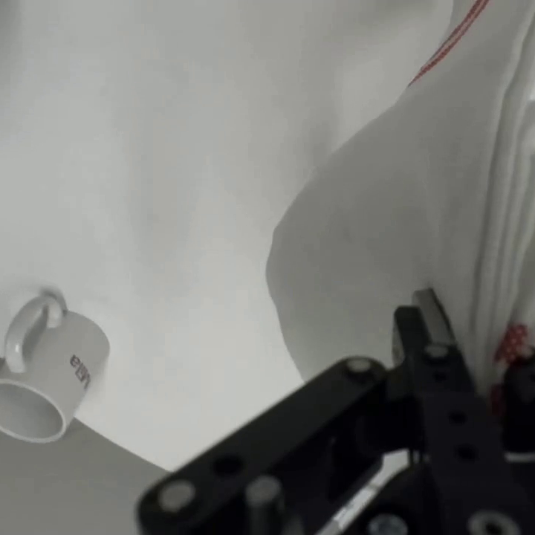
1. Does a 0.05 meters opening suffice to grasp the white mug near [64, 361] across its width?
Nope.
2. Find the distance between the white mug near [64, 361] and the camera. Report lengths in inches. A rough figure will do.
It's roughly 21 inches from the lens.
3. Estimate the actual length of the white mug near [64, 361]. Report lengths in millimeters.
130 millimeters end to end.
